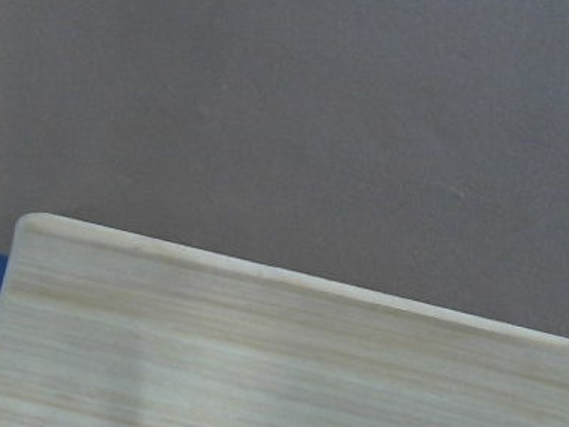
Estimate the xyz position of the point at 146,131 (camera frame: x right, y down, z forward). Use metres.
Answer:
(-0.039, -0.023, 0.198)

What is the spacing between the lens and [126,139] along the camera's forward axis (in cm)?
19.8

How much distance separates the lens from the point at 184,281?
17.9 centimetres

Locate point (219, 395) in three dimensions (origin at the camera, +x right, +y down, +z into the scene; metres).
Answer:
(-0.017, 0.046, 0.178)

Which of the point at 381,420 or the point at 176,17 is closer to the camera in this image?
the point at 381,420

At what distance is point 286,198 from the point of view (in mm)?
197

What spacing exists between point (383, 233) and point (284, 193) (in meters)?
0.030

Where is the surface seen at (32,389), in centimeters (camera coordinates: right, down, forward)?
(-6.4, 4.5, 17.8)

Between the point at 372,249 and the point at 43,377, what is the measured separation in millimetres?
93

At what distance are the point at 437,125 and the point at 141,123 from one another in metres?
0.083

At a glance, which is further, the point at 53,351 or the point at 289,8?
the point at 289,8

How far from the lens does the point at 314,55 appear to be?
198 mm

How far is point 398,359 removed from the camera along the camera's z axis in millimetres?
178

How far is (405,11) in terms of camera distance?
0.650 ft

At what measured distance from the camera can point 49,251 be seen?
179 mm

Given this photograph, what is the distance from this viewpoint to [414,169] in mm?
198

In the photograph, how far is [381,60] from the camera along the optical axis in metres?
0.198

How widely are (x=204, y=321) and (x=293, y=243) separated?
0.115 ft

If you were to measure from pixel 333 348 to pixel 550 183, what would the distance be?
0.078 metres
